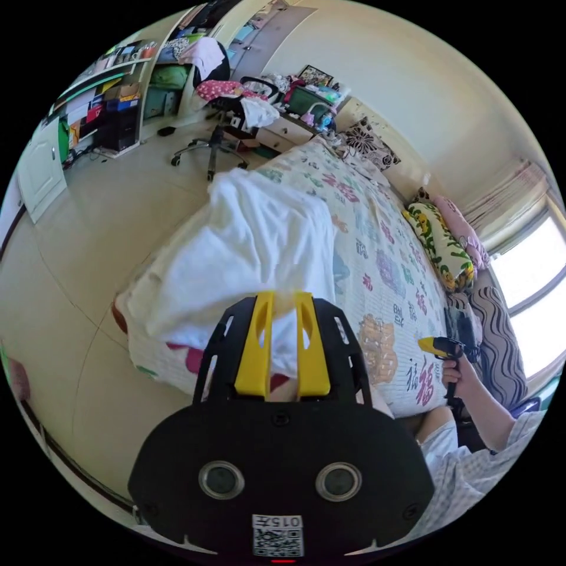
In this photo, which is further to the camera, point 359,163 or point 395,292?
point 359,163

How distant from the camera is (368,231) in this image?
1.765 ft

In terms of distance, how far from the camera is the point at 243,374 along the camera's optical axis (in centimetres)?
6.5

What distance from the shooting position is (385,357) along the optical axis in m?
0.33

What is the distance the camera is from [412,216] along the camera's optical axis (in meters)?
1.14

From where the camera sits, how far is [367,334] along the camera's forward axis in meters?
0.33

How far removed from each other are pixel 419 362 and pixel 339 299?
0.39m

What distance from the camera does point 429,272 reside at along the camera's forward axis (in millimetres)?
867

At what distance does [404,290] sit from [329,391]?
1.997 feet

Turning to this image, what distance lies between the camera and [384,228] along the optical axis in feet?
2.13

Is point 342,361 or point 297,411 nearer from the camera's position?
point 297,411

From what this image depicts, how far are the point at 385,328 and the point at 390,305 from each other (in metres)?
0.09

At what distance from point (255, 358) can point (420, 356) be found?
1.957ft

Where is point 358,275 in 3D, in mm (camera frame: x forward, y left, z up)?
(386, -180, 30)

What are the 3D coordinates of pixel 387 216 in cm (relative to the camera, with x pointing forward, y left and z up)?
(79.8, -58.6, 41.4)

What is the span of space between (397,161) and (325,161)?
1273mm

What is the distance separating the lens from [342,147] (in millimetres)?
1016

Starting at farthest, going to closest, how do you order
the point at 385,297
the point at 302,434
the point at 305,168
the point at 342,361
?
the point at 305,168 > the point at 385,297 > the point at 342,361 > the point at 302,434

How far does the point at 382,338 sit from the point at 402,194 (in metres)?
2.00

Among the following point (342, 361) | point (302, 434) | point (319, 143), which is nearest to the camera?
point (302, 434)

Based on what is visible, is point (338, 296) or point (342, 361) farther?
point (338, 296)

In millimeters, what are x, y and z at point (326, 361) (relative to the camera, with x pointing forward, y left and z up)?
(71, -19, -34)

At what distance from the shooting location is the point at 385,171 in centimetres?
134.5
